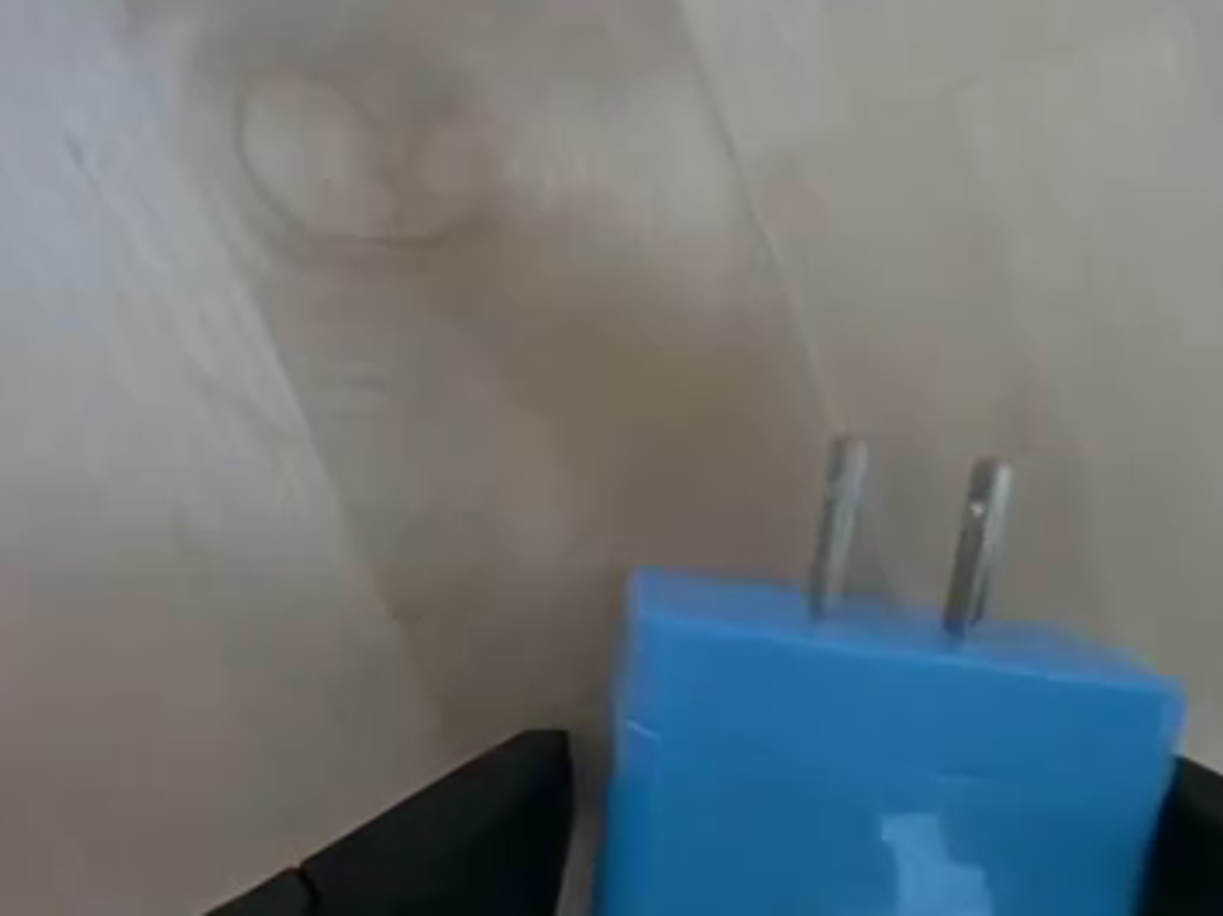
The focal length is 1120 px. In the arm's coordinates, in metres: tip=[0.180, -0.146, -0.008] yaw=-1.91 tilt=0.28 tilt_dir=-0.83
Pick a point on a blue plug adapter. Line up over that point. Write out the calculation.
Blue plug adapter: at (862, 890)
Spot straight below the gripper: (829, 784)
Gap right in the picture ≈ -0.001 m
Gap up in the picture ≈ -0.003 m
Picture right, in the arm's axes = (cos(yaw), sin(yaw)) = (cos(-1.91), sin(-1.91)) = (-0.333, -0.943)
Picture up, in the arm's axes = (-sin(yaw), cos(yaw)) = (0.943, -0.333)
Move = gap right × picture right + gap up × picture up = -0.001 × (-0.333, -0.943) + (-0.003) × (0.943, -0.333) = (-0.002, 0.002) m
Target = tip + move = (0.180, -0.146) + (-0.002, 0.002) = (0.178, -0.144) m
Distance to move = √((-0.002)² + 0.002²) = 0.003 m
Lined up before moving (within 0.02 m)? 0.003 < 0.02, so yes
